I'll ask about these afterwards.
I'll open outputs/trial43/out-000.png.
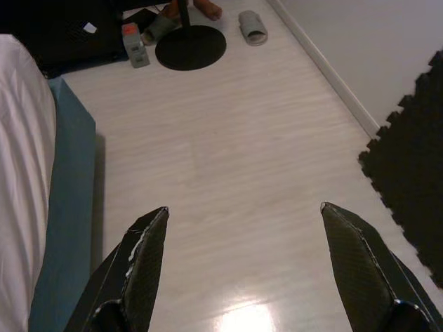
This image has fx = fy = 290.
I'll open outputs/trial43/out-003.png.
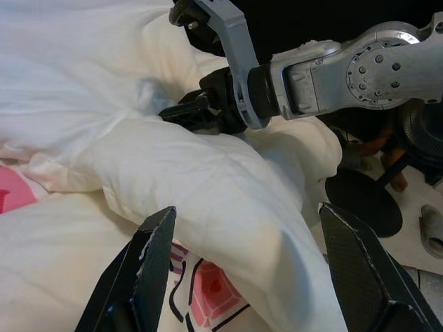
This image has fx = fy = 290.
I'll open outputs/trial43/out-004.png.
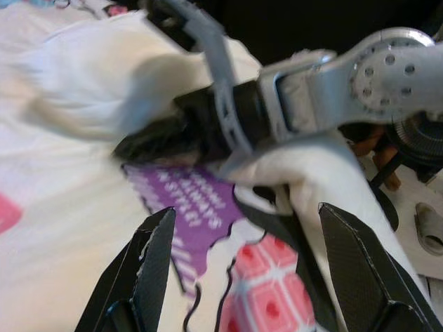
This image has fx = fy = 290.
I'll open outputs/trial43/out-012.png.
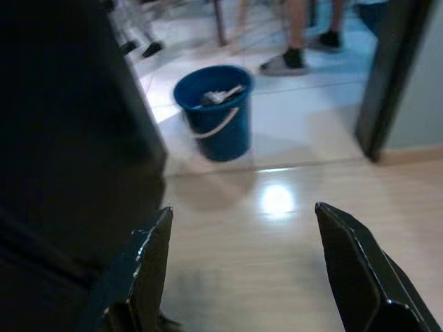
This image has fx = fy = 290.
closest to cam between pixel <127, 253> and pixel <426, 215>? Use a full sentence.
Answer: Of pixel <127, 253> and pixel <426, 215>, the one in front from the camera's view is pixel <127, 253>.
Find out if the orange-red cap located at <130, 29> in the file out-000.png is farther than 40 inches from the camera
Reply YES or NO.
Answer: YES
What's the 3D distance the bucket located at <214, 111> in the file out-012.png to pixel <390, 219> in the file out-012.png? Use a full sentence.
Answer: The 3D distance between the bucket located at <214, 111> in the file out-012.png and pixel <390, 219> in the file out-012.png comes to 24.7 inches.
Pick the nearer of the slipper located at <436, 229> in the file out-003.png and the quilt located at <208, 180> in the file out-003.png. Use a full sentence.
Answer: Of the slipper located at <436, 229> in the file out-003.png and the quilt located at <208, 180> in the file out-003.png, nearest the camera position is the quilt.
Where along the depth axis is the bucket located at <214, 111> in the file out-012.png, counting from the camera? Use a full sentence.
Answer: Looking through the camera, the bucket located at <214, 111> in the file out-012.png is about 36.2 inches away.
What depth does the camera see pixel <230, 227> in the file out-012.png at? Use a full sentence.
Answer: Pixel <230, 227> in the file out-012.png is at a depth of 36.6 inches.
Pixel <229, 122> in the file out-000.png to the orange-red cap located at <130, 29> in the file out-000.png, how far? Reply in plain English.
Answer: Straight-line distance, pixel <229, 122> in the file out-000.png to the orange-red cap located at <130, 29> in the file out-000.png: 25.4 inches.
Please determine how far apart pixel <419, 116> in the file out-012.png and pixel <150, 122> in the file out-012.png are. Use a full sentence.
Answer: A straight line from pixel <419, 116> in the file out-012.png to pixel <150, 122> in the file out-012.png would be 34.6 inches long.
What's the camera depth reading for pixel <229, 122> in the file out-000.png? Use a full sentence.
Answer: The picture puts pixel <229, 122> in the file out-000.png at a depth of 41.4 inches.
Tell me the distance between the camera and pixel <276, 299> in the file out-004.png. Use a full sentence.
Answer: The depth of pixel <276, 299> in the file out-004.png is 7.2 inches.
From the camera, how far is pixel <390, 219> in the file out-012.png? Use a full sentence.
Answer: The depth of pixel <390, 219> in the file out-012.png is 33.5 inches.
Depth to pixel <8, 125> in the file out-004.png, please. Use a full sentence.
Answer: Relative to the camera, pixel <8, 125> in the file out-004.png sits at a depth of 9.9 inches.
